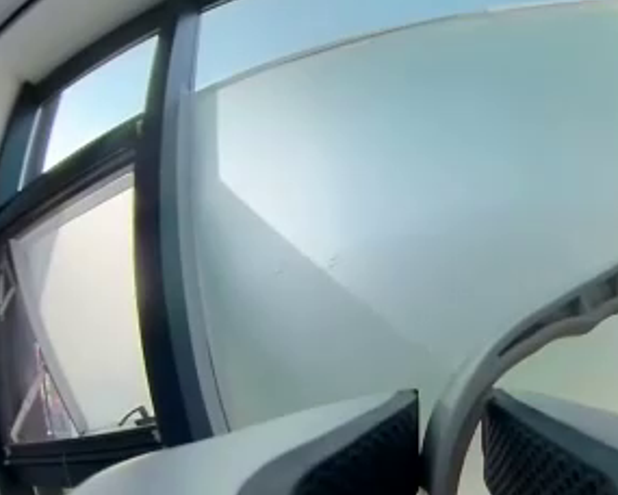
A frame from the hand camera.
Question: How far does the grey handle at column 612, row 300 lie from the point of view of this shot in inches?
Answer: 3.3 inches

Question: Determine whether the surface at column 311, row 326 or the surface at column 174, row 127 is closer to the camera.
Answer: the surface at column 311, row 326

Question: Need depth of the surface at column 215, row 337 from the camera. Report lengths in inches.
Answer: 30.8 inches

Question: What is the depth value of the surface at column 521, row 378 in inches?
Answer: 20.6 inches

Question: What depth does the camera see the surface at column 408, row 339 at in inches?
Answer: 24.6 inches

